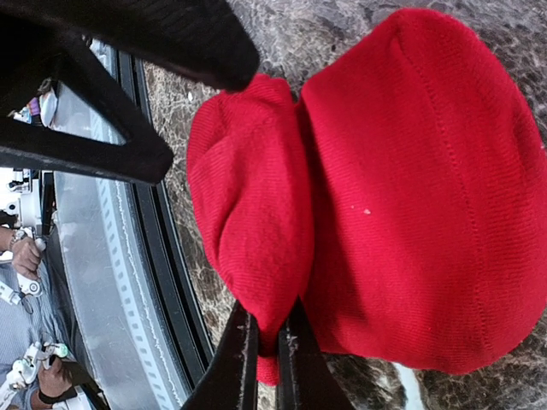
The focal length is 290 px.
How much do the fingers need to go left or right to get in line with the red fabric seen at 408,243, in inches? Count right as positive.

1.2

